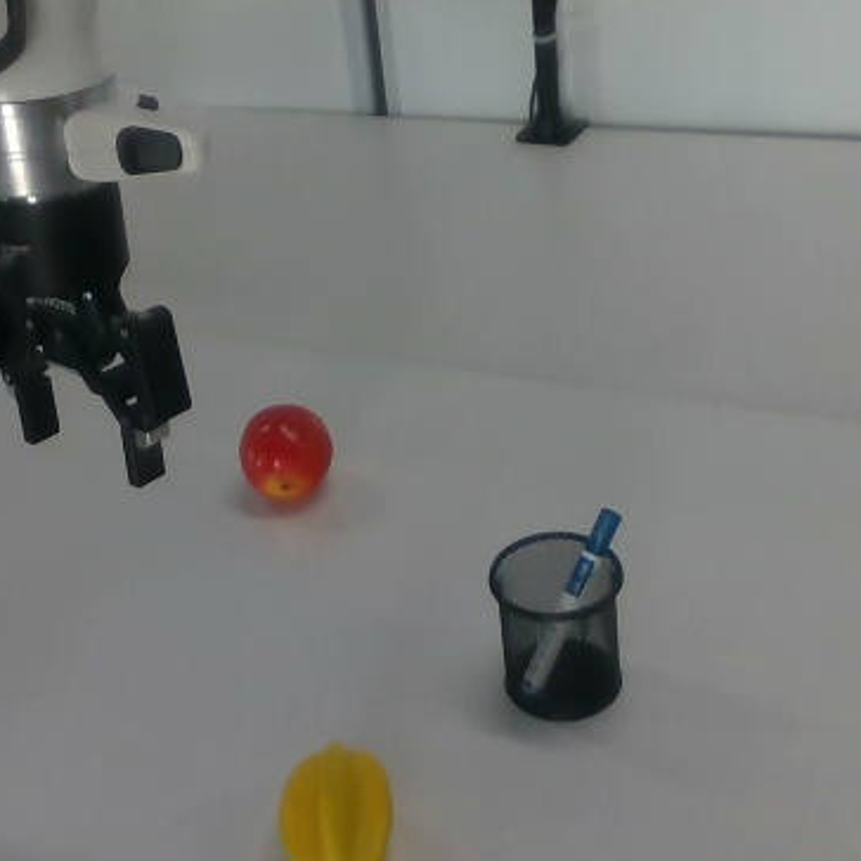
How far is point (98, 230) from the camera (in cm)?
73.3
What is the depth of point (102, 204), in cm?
73.2
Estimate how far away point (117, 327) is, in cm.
74.7
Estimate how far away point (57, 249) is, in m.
0.72
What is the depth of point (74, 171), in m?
0.70
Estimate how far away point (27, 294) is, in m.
0.74
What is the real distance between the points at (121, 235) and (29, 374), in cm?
12.0
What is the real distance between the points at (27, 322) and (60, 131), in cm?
12.2
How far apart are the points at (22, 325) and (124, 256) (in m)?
0.07
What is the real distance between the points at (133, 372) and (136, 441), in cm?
5.0
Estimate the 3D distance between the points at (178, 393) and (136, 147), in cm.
13.0
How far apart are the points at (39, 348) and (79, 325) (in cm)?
4.7
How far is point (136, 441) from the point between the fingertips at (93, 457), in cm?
5.8
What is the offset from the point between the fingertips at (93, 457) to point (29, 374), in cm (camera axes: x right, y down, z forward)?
-3.8, -4.8, 0.6
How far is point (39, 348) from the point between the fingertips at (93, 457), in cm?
7.2
